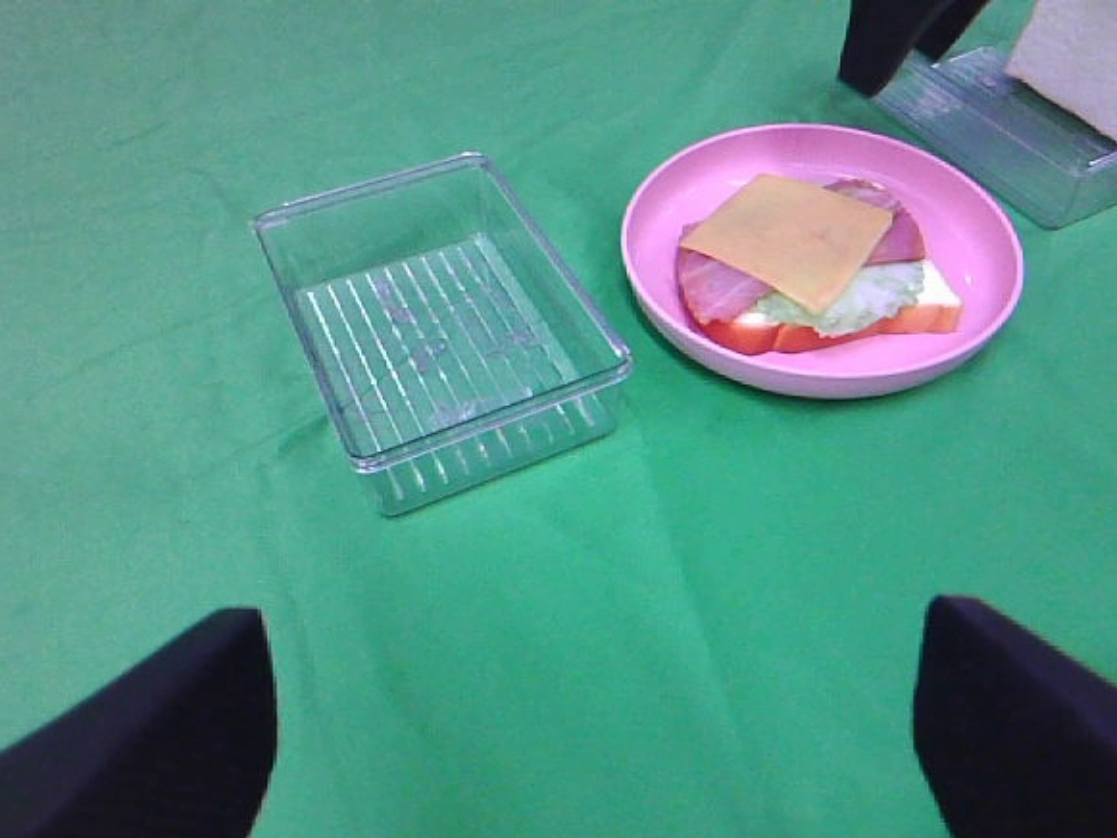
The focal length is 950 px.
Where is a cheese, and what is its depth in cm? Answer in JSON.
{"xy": [794, 235], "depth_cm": 50.9}
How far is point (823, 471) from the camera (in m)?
0.446
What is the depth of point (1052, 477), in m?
0.441
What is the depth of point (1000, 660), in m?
0.100
